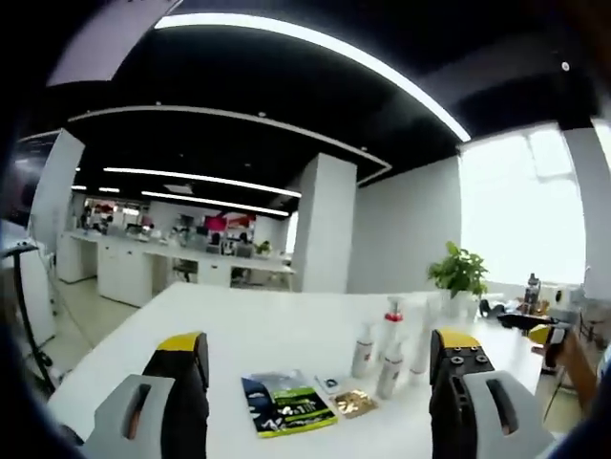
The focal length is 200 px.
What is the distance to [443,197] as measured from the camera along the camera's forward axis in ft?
7.773

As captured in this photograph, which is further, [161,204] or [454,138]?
[161,204]

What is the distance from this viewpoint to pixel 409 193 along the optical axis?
293.8 centimetres

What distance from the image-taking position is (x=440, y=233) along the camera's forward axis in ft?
7.745

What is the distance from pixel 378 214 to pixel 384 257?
0.804 metres

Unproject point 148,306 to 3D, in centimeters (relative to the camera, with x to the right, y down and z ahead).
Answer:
(-55.0, 21.4, 47.2)

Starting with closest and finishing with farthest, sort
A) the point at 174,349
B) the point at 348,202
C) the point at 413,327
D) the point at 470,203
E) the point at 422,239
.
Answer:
1. the point at 174,349
2. the point at 413,327
3. the point at 470,203
4. the point at 422,239
5. the point at 348,202

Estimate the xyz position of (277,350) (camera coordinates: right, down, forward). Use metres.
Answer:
(-0.092, 0.265, 0.437)

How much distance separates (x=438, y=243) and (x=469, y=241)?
458 millimetres

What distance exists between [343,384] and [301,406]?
0.350 ft

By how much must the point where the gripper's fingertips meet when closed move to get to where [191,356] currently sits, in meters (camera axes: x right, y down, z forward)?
(-0.055, 0.003, -0.055)

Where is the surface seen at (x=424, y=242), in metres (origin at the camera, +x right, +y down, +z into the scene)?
(1.551, 0.016, 2.590)

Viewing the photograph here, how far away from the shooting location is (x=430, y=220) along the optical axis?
8.350 feet

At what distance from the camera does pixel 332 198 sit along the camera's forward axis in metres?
3.152

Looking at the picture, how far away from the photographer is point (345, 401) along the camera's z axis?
0.264m

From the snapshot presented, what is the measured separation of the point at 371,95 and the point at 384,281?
9.041ft

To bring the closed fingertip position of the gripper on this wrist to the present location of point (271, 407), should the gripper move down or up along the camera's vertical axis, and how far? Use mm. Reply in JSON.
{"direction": "down", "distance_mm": 206}

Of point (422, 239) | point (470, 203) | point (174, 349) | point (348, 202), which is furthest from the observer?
point (348, 202)

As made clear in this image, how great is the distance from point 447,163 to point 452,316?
2456 mm

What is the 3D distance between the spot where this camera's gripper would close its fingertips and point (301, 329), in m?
0.527

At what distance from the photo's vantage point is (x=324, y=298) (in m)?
1.084

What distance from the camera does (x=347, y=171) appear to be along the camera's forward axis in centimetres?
327.2

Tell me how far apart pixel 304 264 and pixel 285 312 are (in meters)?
2.240

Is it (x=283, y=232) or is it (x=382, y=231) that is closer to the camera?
(x=382, y=231)

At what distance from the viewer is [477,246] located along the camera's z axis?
6.142 ft

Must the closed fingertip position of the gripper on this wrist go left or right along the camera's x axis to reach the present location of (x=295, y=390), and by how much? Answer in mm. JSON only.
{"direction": "left", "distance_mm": 32}

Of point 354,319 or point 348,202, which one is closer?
point 354,319
